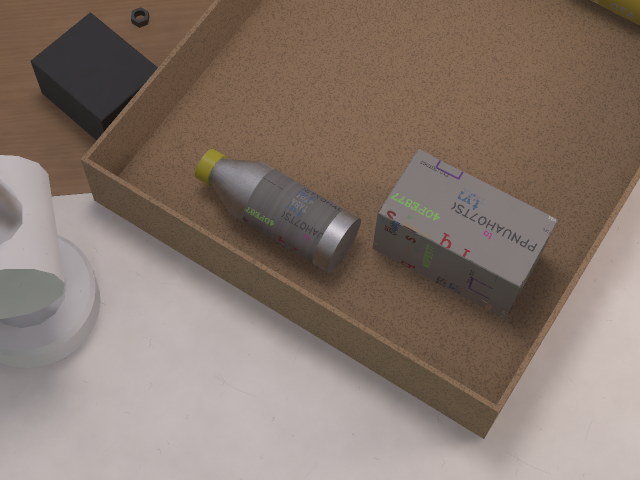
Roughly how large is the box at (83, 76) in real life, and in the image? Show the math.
Actual size ≈ 8.6 cm
Opposite edges: (58, 107), (118, 36)
Size in pixels = sqrt((118 - 58)^2 + (107 - 36)^2) = 93 px
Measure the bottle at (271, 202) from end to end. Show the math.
Actual size ≈ 15.0 cm
Opposite edges: (200, 160), (349, 248)
Size in pixels = sqrt((349 - 200)^2 + (248 - 160)^2) = 173 px
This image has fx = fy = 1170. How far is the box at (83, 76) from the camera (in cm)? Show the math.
Depth = focal length * actual size / size in pixels = 1170 * 8.6 / 93 = 108.2 cm
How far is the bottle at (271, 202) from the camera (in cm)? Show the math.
Depth = focal length * actual size / size in pixels = 1170 * 15.0 / 173 = 101.4 cm
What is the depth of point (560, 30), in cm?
113.1
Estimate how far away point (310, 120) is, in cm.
108.2
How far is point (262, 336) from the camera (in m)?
0.994
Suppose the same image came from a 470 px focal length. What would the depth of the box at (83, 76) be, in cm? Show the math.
Depth = focal length * actual size / size in pixels = 470 * 8.6 / 93 = 43.5 cm
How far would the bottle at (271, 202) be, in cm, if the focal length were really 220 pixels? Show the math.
Depth = focal length * actual size / size in pixels = 220 * 15.0 / 173 = 19.1 cm
